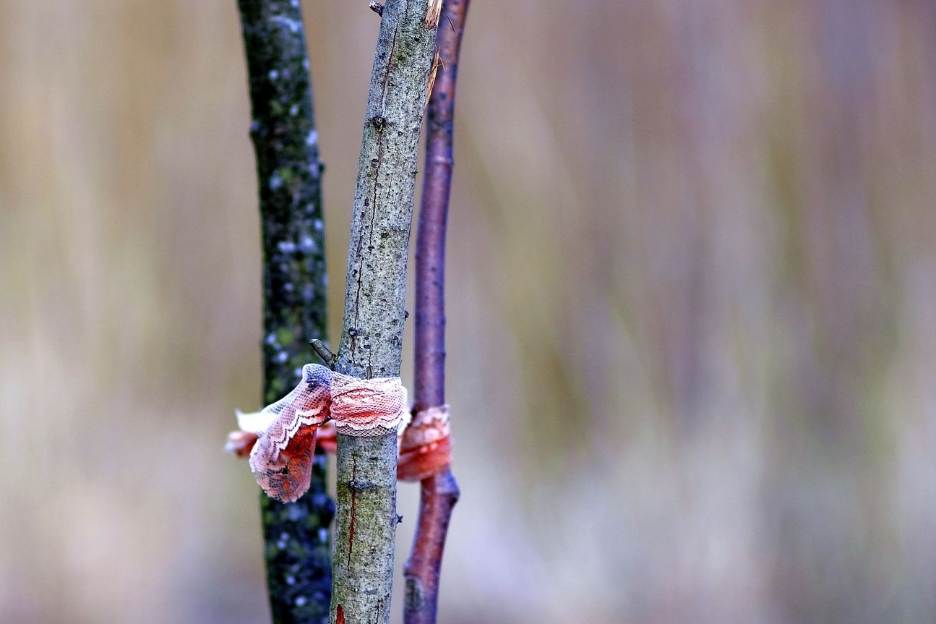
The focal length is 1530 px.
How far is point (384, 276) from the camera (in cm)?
51.1
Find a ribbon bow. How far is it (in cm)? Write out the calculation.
Location: (332, 419)
Opposite edges: (229, 438), (446, 419)
Apparent span = √((446 − 229)² + (438 − 419)²) = 218 px
True span ≈ 7.5 cm
Distance from the camera = focal length × true span ÷ apparent span = 1530 × 7.5 ÷ 218 = 52.6 cm
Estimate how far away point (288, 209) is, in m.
0.687
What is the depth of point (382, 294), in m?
0.513
